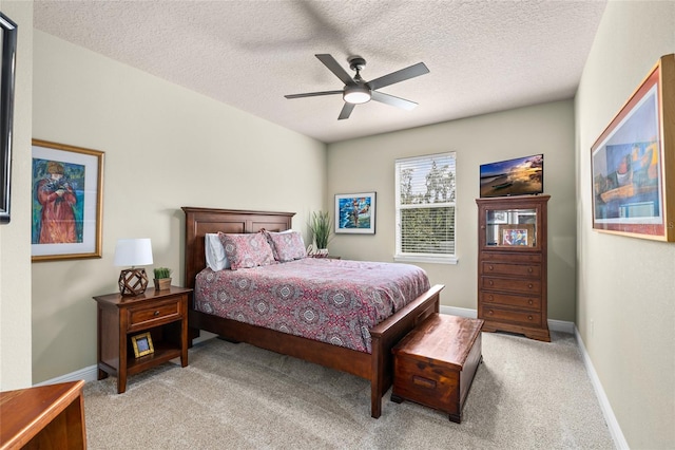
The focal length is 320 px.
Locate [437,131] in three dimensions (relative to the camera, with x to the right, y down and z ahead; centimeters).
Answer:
(149, -139, 476)

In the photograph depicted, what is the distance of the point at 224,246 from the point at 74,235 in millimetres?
1262

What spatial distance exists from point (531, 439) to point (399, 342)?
3.19 ft

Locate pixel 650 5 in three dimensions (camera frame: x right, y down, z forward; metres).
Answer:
(1.43, -1.00, 1.46)

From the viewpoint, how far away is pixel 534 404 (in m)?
2.34

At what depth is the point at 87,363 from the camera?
275cm

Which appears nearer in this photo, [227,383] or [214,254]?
[227,383]

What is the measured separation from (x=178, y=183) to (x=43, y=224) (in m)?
1.22

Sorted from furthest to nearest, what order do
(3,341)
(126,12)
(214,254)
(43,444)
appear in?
(214,254) → (126,12) → (3,341) → (43,444)

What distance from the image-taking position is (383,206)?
529 cm

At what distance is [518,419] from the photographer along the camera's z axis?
7.06ft

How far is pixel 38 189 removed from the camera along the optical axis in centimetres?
247

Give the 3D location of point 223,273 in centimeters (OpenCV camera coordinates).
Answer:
(-117, 49, 325)

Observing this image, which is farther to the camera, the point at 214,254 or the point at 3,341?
the point at 214,254

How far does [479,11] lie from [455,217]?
2.84 m

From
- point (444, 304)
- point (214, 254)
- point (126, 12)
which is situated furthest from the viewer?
point (444, 304)

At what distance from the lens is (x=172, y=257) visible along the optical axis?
3.42 metres

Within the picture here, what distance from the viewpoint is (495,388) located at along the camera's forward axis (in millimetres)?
2570

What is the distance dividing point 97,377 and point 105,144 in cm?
205

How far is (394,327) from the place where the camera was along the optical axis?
2.42m

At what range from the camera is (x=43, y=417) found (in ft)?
2.82

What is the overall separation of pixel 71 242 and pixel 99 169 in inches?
26.2

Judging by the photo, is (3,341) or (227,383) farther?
(227,383)
